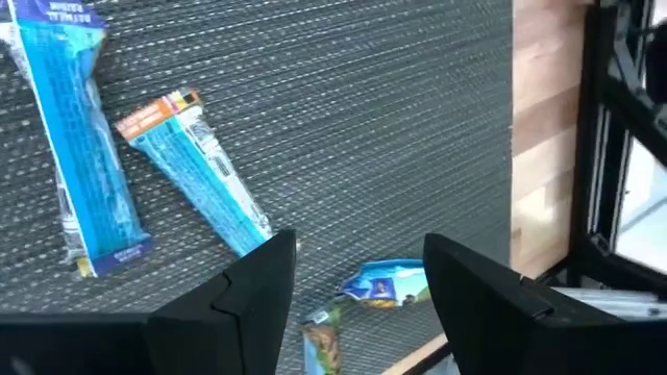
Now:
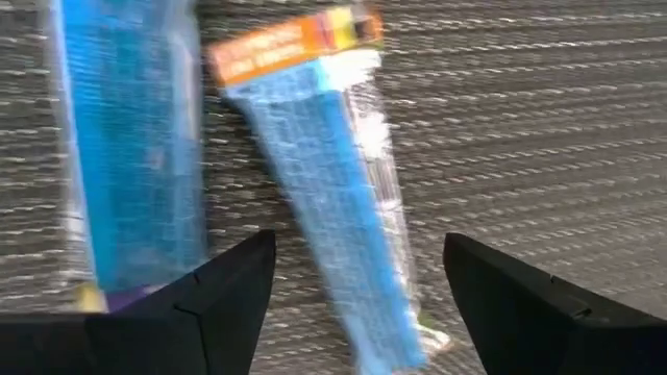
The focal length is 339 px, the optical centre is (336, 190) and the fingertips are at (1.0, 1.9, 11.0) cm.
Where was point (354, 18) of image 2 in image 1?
[182, 94]
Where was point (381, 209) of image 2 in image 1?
[227, 181]
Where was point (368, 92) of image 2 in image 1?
[199, 127]
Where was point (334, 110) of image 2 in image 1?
[185, 140]
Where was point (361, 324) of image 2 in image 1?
[234, 240]
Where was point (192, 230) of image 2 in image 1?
[130, 216]
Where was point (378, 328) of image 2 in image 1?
[243, 240]
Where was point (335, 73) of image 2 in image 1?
[180, 122]
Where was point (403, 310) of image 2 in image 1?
[254, 227]
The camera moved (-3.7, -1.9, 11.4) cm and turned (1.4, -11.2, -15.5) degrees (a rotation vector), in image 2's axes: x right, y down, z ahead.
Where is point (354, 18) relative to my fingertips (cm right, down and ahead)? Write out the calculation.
Same point in image 1: (182, 94)
Lens distortion: small
Corrected for the turn = (182, 94) rotated by (-1.4, 11.2, 15.5) degrees = (284, 81)
Disparity in x = 284 - 354 = -70 px
Pixels from centre = 284 - 336 = -52 px
Depth = (focal length · move right - pixels from centre · move ahead) / disparity = (339 · (-3.7) - (-52) · 11.4) / (-70) = (-1254.3 - (-592.8)) / (-70) = -661.5 / (-70) = 9.4 cm
Right of the camera = (x - centre x) · depth / focal length = (354 - 336) · 9.4 / 339 = 0.5 cm
Down from the camera = (y - centre y) · depth / focal length = (18 - 190) · 9.4 / 339 = -4.8 cm
Offset = (right, down, depth) - fingertips = (0.5, -4.8, 9.4) - (1.0, 1.9, 11.0) = (-0.5, -6.7, -1.6) cm
Between the fingers? no
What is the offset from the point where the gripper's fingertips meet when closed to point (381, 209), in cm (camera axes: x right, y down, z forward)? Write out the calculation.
Same point in image 1: (227, 181)
Lens distortion: small
Corrected for the turn = (227, 181) rotated by (-1.4, 11.2, 15.5) degrees = (301, 171)
Disparity in x = 301 - 381 = -80 px
Pixels from centre = 301 - 336 = -35 px
Depth = (focal length · move right - pixels from centre · move ahead) / disparity = (339 · (-3.7) - (-35) · 11.4) / (-80) = (-1254.3 - (-399)) / (-80) = -855.3 / (-80) = 10.7 cm
Right of the camera = (x - centre x) · depth / focal length = (381 - 336) · 10.7 / 339 = 1.4 cm
Down from the camera = (y - centre y) · depth / focal length = (209 - 190) · 10.7 / 339 = 0.6 cm
Offset = (right, down, depth) - fingertips = (1.4, 0.6, 10.7) - (1.0, 1.9, 11.0) = (0.4, -1.3, -0.3) cm
Between the fingers? maybe
